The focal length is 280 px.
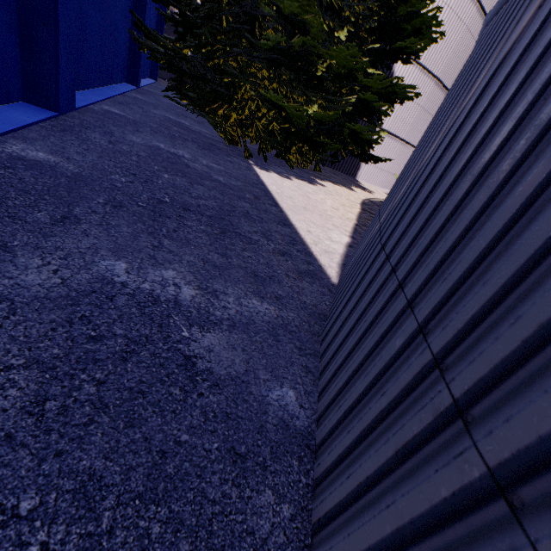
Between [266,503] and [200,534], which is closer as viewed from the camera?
[200,534]

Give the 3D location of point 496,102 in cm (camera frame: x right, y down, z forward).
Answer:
(102, -79, 127)

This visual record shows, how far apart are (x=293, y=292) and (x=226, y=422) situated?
1593mm

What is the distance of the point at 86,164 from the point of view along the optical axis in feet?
11.9

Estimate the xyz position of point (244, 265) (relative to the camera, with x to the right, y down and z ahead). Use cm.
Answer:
(-33, -11, 299)

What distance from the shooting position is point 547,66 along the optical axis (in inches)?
40.4

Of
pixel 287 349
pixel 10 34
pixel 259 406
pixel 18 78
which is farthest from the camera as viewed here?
pixel 18 78

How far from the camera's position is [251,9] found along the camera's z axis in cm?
623

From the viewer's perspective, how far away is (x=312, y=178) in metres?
9.88

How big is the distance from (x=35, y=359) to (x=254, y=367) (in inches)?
47.3

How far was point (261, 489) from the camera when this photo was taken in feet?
4.28

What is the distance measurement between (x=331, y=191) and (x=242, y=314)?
7768 millimetres

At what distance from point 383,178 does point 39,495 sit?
1905cm

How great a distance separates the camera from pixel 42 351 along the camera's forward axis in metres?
1.45

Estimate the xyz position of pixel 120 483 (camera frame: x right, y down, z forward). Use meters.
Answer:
(-0.64, 0.86, 1.13)

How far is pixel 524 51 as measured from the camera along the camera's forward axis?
4.01 feet

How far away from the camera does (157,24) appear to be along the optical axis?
18719 millimetres

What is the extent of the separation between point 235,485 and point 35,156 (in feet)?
13.5

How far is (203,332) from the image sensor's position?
1977 mm

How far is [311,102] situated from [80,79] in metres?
6.09

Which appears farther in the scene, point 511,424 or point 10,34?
point 10,34

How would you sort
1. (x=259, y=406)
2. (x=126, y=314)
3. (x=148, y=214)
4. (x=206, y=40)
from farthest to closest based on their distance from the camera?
1. (x=206, y=40)
2. (x=148, y=214)
3. (x=126, y=314)
4. (x=259, y=406)

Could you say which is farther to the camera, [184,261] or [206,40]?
[206,40]
